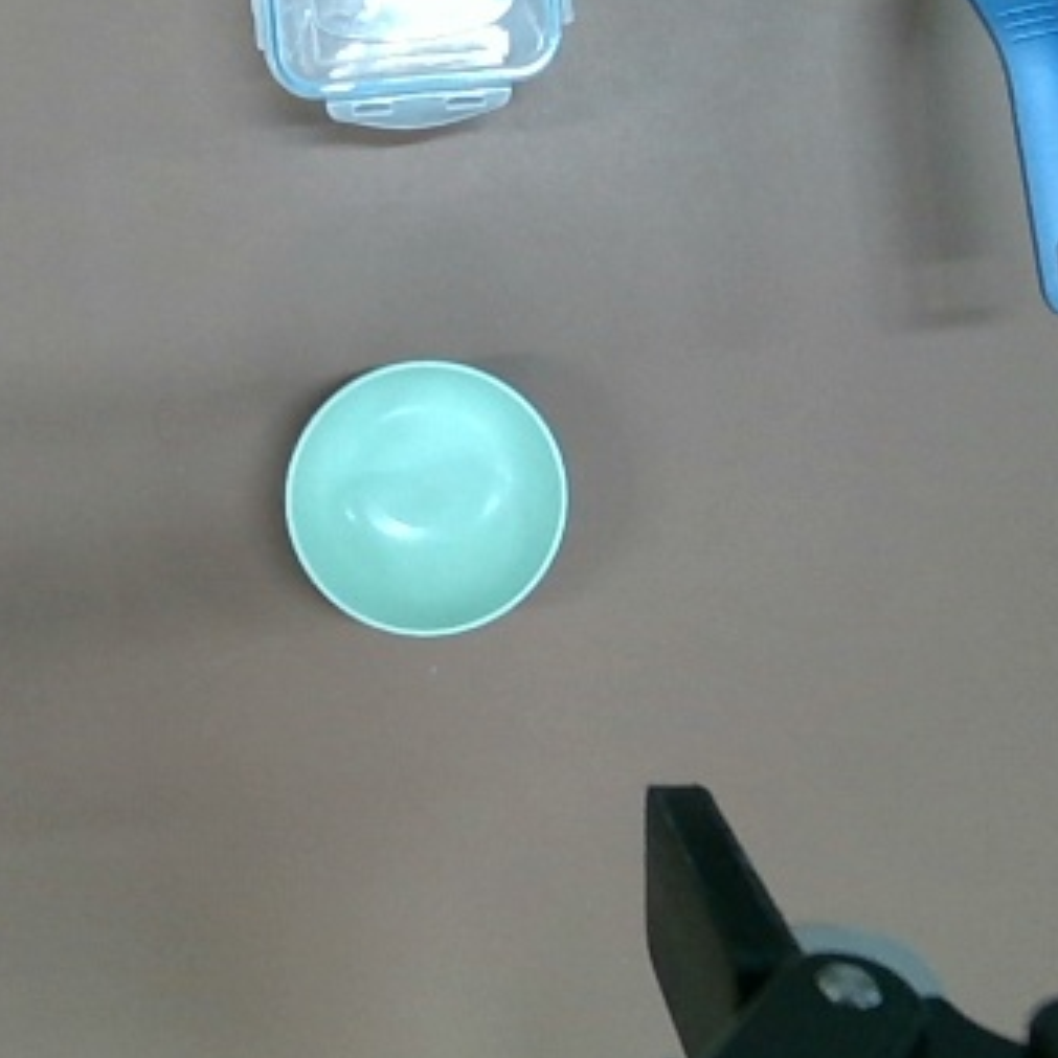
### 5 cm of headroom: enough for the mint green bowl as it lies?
Yes

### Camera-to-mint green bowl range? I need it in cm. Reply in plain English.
62.5 cm or so.

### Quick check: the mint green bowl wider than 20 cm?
No

